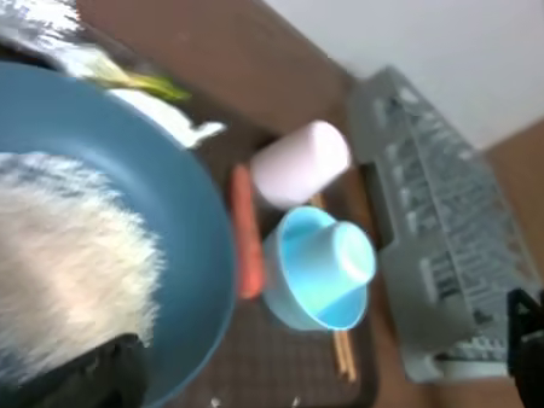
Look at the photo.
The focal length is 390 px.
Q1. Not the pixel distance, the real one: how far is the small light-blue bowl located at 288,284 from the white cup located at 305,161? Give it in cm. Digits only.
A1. 13

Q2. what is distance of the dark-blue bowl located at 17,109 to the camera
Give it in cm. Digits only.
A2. 23

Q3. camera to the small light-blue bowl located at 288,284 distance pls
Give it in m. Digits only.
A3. 0.31

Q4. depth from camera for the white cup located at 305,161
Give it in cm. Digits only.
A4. 38

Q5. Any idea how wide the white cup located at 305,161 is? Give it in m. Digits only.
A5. 0.06

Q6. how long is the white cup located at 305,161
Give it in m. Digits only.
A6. 0.10

